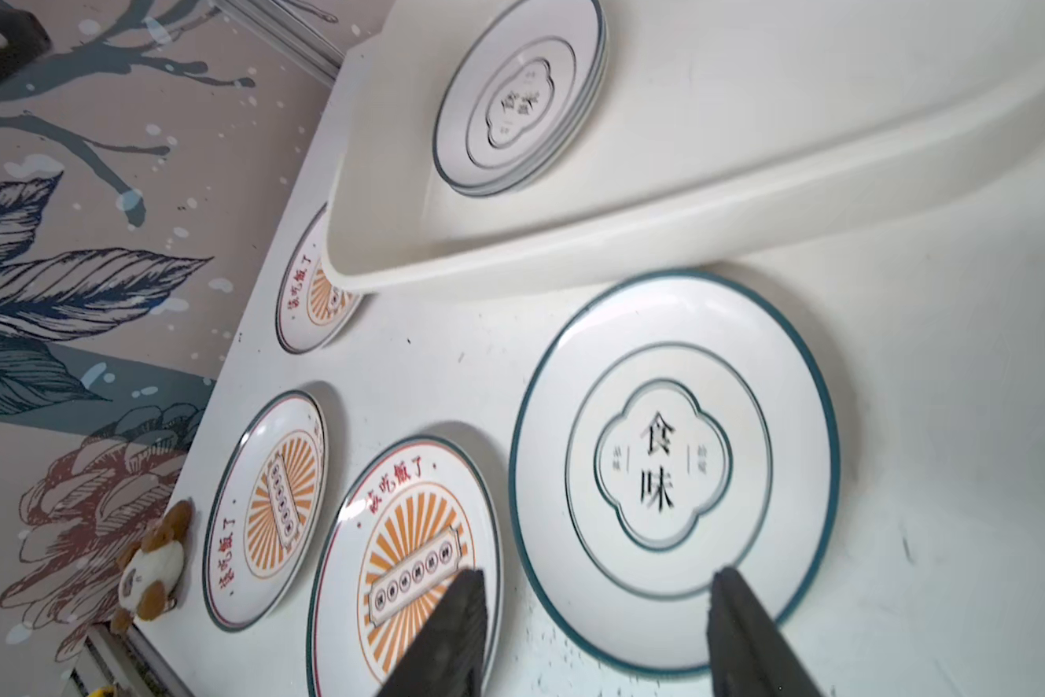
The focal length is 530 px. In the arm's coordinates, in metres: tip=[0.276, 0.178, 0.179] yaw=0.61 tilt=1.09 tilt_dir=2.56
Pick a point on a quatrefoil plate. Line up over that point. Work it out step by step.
Quatrefoil plate: pixel (675, 473)
Going straight down, the gripper lands at: (829, 595)
Gap right in the image ≈ -0.063 m
Gap up in the image ≈ 0.053 m
Image right, in the arm's axes = (cos(yaw), sin(yaw)) = (cos(0.61), sin(0.61)) = (0.820, 0.573)
Image up, in the arm's axes = (-sin(yaw), cos(yaw)) = (-0.573, 0.820)
Move = gap right · image right + gap up · image up = -0.063 · (0.820, 0.573) + 0.053 · (-0.573, 0.820) = (-0.082, 0.007) m
Goal = tip + move = (0.276, 0.178) + (-0.082, 0.007) = (0.194, 0.185) m
Distance to move = √((-0.082)² + 0.007²) = 0.082 m
Lined up already (within 0.02 m)? 0.082 ≥ 0.02, so no
